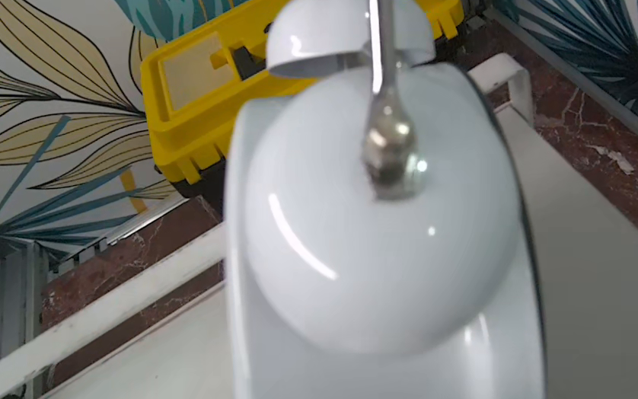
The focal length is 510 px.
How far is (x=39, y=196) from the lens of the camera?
74.0cm

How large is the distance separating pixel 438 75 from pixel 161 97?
53.2 cm

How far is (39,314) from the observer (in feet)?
2.357

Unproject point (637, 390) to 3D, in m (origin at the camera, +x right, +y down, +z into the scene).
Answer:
(0.082, 0.046, 0.127)

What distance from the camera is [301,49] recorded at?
0.267ft

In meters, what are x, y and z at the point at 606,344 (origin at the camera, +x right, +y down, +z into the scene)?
(0.079, 0.037, 0.136)

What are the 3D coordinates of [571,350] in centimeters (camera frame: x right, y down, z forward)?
(7.1, 3.9, 13.9)

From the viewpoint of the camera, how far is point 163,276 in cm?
17.3

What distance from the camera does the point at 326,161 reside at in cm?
6.7

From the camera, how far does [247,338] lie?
0.241 ft

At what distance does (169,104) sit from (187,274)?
414 millimetres

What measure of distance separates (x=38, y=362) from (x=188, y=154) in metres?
0.373

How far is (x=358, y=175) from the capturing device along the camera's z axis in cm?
6.6

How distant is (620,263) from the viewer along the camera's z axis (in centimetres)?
14.5

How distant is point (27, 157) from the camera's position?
0.697 m

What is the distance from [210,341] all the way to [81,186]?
0.638 metres
